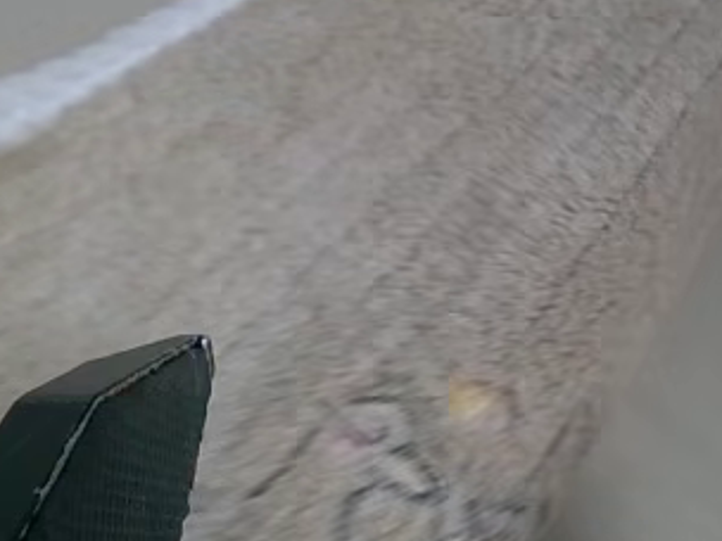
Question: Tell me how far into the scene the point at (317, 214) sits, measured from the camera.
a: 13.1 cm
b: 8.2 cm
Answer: a

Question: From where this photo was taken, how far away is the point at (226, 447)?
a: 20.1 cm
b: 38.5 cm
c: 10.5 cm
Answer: c

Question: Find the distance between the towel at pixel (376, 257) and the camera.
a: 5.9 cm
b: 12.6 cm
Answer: b

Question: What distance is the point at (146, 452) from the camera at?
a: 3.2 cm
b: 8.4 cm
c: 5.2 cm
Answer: b

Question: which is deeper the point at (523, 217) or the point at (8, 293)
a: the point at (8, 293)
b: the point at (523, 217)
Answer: b

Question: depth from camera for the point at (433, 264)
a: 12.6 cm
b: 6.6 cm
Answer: a

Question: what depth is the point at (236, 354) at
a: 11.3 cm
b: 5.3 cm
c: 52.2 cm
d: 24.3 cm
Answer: a

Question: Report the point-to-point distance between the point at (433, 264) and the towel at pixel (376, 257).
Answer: 0.8 cm

